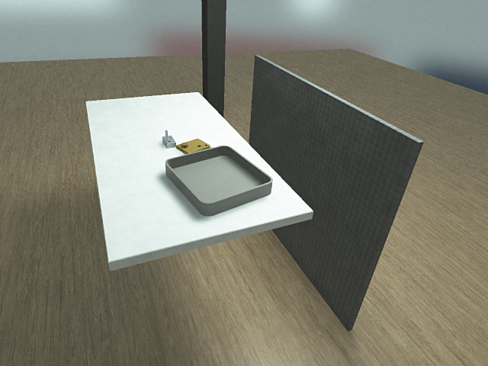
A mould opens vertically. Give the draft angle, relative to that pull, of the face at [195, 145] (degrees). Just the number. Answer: 89
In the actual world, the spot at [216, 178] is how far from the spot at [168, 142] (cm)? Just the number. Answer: 26.9
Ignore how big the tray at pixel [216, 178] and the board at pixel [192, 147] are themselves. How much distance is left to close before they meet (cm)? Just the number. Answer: 5.0
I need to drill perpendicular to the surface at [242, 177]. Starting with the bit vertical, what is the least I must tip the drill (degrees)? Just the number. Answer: 0
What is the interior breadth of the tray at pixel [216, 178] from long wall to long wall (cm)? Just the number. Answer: 22.1
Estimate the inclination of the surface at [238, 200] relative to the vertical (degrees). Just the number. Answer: 0
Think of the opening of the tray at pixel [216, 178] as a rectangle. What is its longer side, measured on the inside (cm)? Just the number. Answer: 25.3
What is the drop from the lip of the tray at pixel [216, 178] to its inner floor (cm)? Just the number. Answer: 3.6
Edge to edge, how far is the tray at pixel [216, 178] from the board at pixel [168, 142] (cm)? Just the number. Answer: 13.3
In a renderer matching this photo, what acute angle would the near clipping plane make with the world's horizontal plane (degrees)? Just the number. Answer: 57
